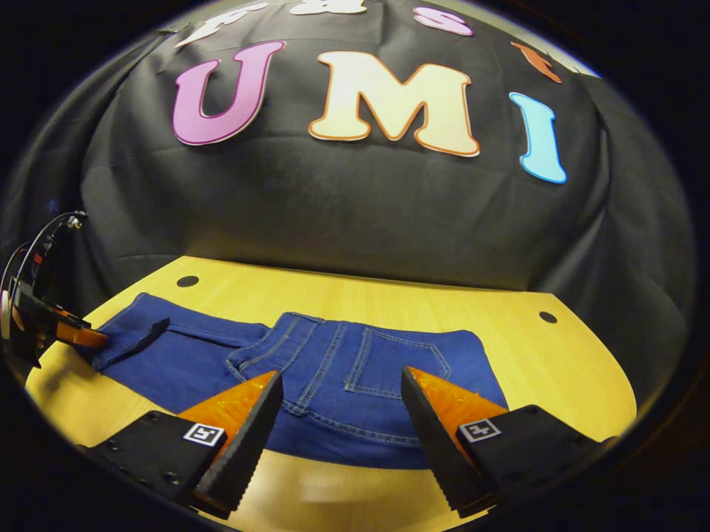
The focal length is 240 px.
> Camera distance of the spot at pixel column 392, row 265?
~55.3 cm
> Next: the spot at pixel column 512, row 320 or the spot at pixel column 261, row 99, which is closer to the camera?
the spot at pixel column 261, row 99
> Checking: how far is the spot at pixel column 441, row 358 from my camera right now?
~29.3 cm
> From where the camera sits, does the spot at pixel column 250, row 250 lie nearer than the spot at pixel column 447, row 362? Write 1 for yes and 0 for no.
0
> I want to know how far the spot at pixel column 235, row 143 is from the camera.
~40.9 cm
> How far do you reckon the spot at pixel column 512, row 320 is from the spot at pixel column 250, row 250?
~65.3 cm
